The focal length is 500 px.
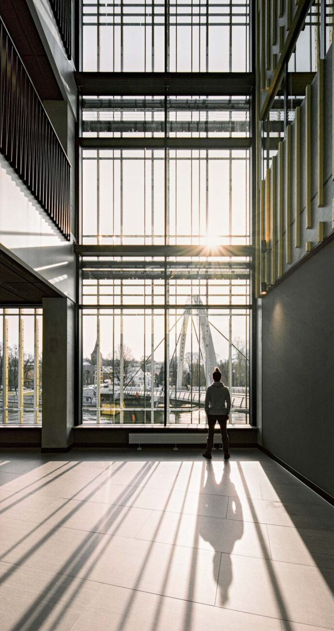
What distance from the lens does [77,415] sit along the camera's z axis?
1071 centimetres

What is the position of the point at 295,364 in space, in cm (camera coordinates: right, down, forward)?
(200, 77, 779)

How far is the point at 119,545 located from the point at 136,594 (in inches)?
41.7

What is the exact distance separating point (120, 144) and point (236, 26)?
376cm

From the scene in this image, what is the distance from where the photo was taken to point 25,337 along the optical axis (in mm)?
10704

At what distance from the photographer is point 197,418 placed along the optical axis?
10778mm

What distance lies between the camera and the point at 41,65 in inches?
339

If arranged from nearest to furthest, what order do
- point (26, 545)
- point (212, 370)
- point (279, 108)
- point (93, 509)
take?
point (26, 545)
point (93, 509)
point (279, 108)
point (212, 370)

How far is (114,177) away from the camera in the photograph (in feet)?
36.6

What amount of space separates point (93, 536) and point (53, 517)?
827 millimetres

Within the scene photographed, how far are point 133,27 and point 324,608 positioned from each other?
11.7m

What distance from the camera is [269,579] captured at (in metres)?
4.08

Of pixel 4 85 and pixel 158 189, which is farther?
pixel 158 189

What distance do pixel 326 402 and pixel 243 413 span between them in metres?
4.65

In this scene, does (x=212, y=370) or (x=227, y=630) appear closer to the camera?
(x=227, y=630)

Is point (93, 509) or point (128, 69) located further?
point (128, 69)

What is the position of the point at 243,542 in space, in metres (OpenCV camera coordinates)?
(0.76, 2.25, 4.94)

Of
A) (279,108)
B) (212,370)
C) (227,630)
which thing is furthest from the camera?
(212,370)

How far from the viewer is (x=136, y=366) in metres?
10.9

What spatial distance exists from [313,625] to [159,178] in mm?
9446

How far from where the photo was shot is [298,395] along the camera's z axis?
24.9ft

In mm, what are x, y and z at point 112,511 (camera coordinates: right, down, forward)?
(-650, 2328, 5908)

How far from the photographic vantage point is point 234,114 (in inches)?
442
